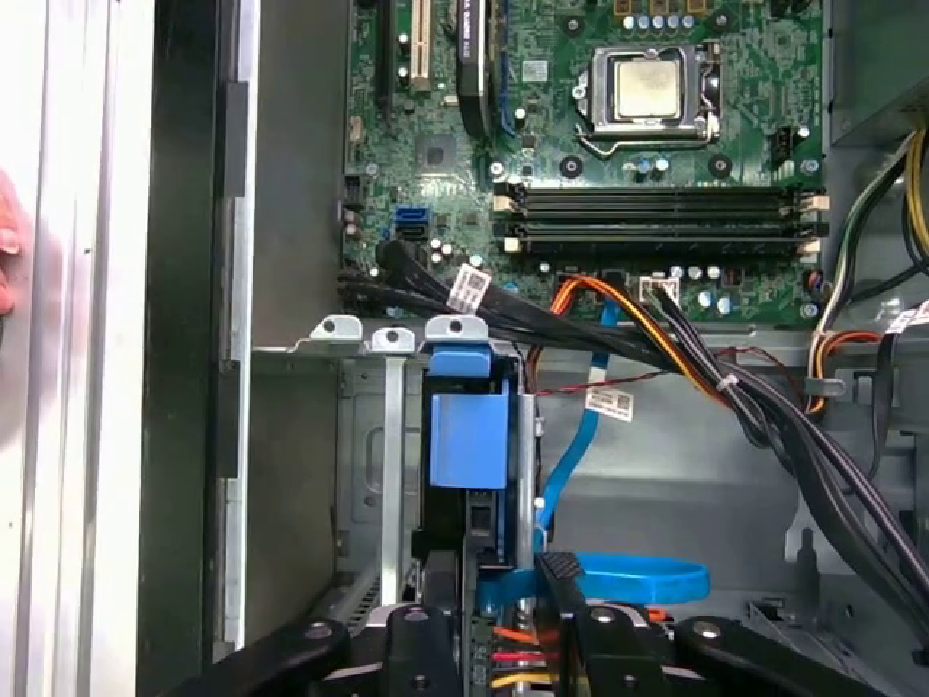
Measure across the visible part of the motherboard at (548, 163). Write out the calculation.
Actual span ≈ 24.7 cm
Opposite edges: (346, 163), (822, 163)
Span in the image = 822 − 346 = 476 px
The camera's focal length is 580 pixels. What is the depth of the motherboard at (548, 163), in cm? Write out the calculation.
Depth = focal length × actual span / span in the image = 580 × 24.7 / 476 = 30.1 cm
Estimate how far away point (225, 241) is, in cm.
15.8
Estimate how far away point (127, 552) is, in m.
0.34
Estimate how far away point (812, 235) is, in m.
0.27
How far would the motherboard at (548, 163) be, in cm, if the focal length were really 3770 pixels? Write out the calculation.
Depth = focal length × actual span / span in the image = 3770 × 24.7 / 476 = 195.6 cm
